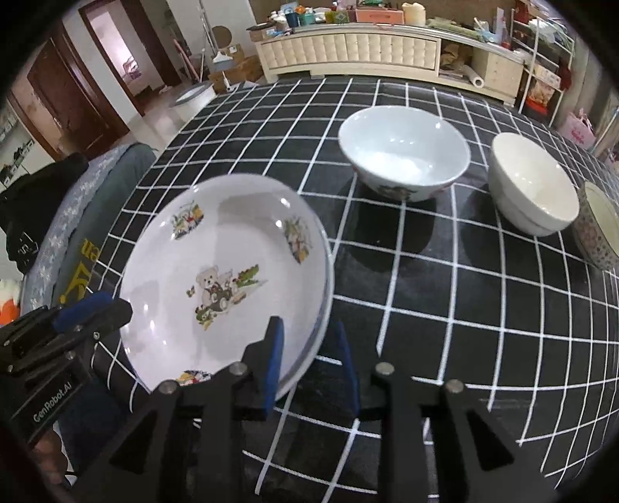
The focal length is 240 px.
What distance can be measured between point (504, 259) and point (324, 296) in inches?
6.66

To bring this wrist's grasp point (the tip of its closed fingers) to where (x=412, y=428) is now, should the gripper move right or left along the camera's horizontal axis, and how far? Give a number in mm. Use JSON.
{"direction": "right", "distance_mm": 27}

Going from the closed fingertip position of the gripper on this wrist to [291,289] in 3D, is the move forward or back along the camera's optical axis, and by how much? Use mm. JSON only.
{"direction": "forward", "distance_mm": 25}

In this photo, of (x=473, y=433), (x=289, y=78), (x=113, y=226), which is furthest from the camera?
(x=289, y=78)

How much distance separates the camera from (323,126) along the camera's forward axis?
271 mm

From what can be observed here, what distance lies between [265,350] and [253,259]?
0.310ft

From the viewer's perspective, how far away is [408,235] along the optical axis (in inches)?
7.30

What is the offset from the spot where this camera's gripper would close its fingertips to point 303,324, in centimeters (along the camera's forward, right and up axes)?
(0.2, -0.6, 0.2)

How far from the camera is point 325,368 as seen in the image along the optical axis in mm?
152

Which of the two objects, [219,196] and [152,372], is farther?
[219,196]

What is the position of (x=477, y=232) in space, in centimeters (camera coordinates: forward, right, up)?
(17.4, 15.1, 2.8)

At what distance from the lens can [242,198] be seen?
0.179 metres

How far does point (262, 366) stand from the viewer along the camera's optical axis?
0.270ft

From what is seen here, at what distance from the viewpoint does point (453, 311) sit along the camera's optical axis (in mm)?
152

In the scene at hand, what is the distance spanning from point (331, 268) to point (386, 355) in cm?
7.6

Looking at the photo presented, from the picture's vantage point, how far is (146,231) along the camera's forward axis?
6.82 inches

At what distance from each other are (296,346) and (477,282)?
0.491ft

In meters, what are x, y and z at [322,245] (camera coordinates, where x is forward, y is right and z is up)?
(0.136, 0.007, 0.010)

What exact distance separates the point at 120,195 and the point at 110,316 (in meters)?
0.520

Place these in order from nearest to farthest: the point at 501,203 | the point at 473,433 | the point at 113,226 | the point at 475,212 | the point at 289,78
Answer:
the point at 473,433 → the point at 501,203 → the point at 475,212 → the point at 113,226 → the point at 289,78

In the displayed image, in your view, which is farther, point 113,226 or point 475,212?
point 113,226

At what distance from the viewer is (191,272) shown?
0.594ft

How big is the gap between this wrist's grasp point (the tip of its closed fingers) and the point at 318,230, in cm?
5.8

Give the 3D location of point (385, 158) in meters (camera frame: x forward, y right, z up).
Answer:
(0.203, 0.071, 0.100)

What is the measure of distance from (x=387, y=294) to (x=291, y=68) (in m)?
1.631

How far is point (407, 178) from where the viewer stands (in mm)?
196
